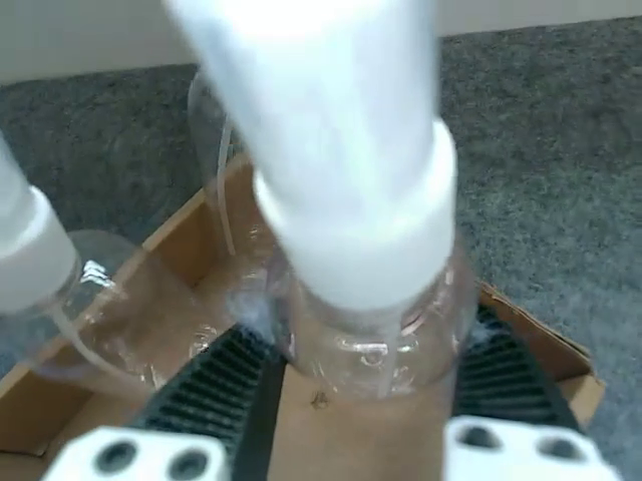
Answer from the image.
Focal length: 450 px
> Which is the far one, the spot at pixel (9, 383) or the spot at pixel (550, 98)? Return JSON.
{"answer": "spot at pixel (550, 98)"}
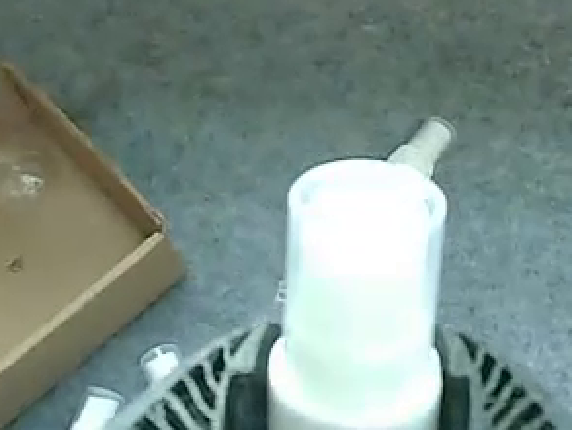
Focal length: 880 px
> Which is the far one, the spot at pixel (520, 184) or the spot at pixel (287, 59)? Return JSON.
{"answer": "spot at pixel (287, 59)"}
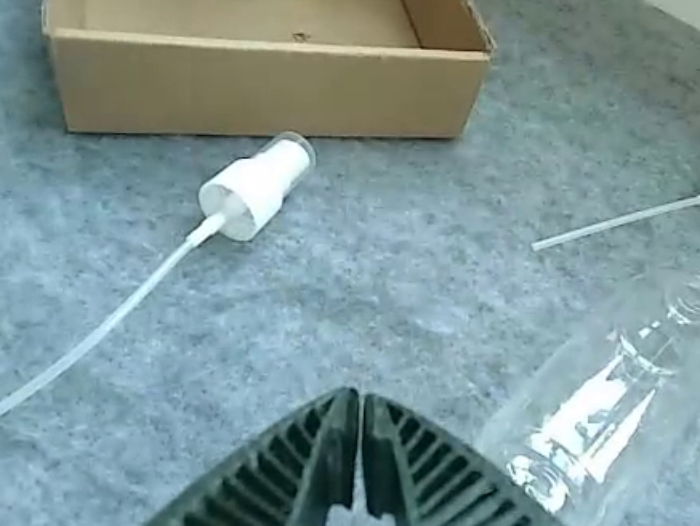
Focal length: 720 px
> Which is the far one, the spot at pixel (391, 319) or the spot at pixel (580, 222)? Return JSON.
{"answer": "spot at pixel (580, 222)"}
